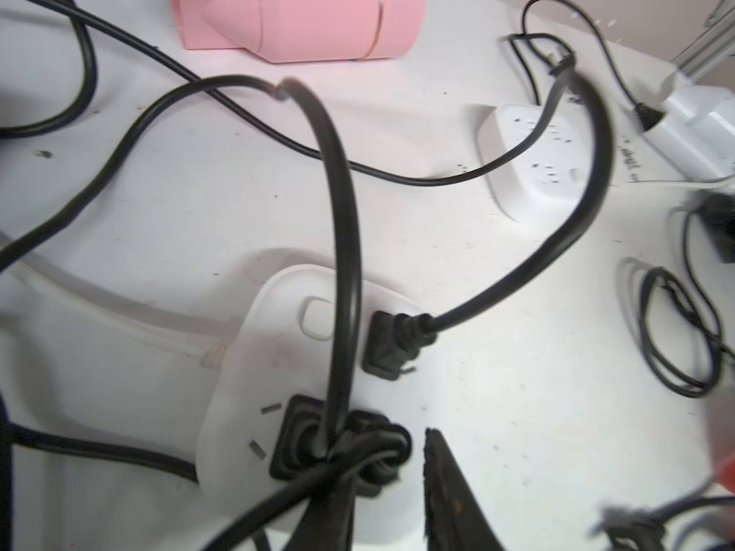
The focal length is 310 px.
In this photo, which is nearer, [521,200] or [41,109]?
[41,109]

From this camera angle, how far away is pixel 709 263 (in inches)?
12.44

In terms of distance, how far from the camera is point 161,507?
0.130 metres

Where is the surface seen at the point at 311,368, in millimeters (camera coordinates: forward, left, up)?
(130, 22, -36)

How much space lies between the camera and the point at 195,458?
138mm

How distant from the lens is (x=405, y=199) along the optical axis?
0.217 m

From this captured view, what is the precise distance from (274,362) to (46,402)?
8.9 cm

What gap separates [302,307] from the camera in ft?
0.460

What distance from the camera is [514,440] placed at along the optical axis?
0.181 metres

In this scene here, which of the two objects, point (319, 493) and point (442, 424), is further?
point (442, 424)

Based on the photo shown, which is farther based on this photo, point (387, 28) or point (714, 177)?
point (714, 177)

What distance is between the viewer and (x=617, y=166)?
0.324 meters

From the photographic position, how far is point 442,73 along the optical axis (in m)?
0.281

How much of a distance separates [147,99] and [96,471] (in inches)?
6.93

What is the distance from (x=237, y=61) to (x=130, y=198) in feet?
0.379

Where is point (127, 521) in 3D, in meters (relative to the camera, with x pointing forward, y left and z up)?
(0.126, 0.090, -0.088)

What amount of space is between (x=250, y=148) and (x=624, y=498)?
315mm
